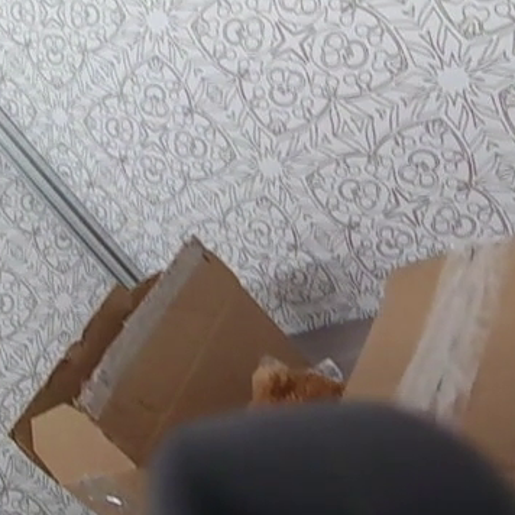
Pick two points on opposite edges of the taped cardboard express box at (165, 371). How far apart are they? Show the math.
Actual span ≈ 25.2 cm
Edges: (59, 483), (244, 289)
Span in pixels = √((244 − 59)² + (483 − 289)²) = 268 px
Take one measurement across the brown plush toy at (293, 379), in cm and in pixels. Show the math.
Actual span ≈ 5.6 cm
Edges: (252, 382), (327, 377)
Span in pixels = √((327 − 252)² + (382 − 377)²) = 75 px
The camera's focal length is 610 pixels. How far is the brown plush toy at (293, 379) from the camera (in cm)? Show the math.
Distance = focal length × actual span ÷ span in pixels = 610 × 5.6 ÷ 75 = 45.5 cm
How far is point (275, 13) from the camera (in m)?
0.54
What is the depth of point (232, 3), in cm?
55.5
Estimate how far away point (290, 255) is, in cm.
75.5
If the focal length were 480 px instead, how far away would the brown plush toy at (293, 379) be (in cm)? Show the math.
Distance = focal length × actual span ÷ span in pixels = 480 × 5.6 ÷ 75 = 35.8 cm
